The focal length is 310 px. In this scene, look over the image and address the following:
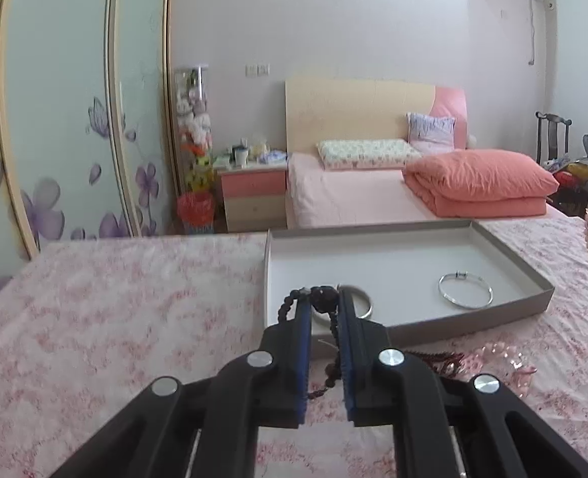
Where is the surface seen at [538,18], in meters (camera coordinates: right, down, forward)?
(2.371, -2.180, 1.739)

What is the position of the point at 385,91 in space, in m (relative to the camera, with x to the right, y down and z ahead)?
(0.664, -1.102, 2.058)

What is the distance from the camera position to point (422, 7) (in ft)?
5.888

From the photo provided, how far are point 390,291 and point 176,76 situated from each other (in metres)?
2.177

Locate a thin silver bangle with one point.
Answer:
[466, 298]

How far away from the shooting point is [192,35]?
72.29 inches

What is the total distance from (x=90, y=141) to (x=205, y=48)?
1251mm

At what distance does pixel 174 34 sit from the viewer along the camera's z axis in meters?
1.815

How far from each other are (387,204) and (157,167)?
1.487 metres

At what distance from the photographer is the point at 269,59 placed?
1975 millimetres

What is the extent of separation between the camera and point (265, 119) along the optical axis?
2.173 m

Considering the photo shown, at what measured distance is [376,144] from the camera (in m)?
2.042

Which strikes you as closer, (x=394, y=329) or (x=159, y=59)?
(x=394, y=329)

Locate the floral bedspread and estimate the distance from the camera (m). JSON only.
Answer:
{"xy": [98, 323], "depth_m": 0.303}

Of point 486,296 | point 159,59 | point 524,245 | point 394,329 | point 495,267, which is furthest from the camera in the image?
point 159,59

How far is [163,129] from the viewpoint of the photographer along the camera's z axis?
6.549ft

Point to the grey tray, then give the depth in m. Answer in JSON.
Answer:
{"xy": [502, 247], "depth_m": 0.364}

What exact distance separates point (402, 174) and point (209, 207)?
1235mm

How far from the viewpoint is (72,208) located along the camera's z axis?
101.7cm

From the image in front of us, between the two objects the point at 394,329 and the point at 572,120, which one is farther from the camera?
the point at 572,120
